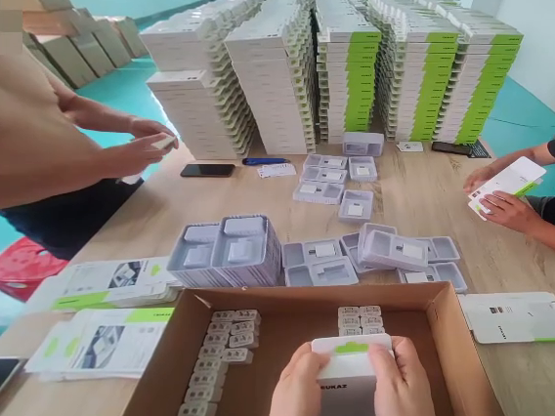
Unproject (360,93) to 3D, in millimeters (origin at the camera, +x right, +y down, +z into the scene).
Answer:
(263, -488, 916)

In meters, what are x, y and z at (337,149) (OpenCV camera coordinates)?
(0.215, -0.274, 1.042)

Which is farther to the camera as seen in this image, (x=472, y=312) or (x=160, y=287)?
(x=160, y=287)

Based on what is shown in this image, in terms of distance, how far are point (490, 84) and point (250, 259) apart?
3.225 feet

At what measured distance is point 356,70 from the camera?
0.85 meters

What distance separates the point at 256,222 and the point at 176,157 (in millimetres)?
681

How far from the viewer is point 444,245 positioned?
2.212 ft

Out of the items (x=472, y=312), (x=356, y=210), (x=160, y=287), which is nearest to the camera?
(x=472, y=312)

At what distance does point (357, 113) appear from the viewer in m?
0.98

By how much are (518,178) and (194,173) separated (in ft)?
3.33

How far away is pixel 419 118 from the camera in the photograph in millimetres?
978

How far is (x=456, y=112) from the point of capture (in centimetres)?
92.7

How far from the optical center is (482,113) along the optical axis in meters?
0.90

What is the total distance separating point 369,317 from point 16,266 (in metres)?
1.29

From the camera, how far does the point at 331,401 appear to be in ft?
1.01

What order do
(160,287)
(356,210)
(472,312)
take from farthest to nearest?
(356,210) → (160,287) → (472,312)

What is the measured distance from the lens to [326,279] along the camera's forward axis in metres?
0.63

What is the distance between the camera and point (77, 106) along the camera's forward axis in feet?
3.11

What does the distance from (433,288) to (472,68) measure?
86.7cm

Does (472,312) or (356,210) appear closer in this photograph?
(472,312)

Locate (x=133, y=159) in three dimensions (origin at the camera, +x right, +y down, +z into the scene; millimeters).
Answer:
(-302, -144, 762)

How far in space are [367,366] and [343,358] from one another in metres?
0.03
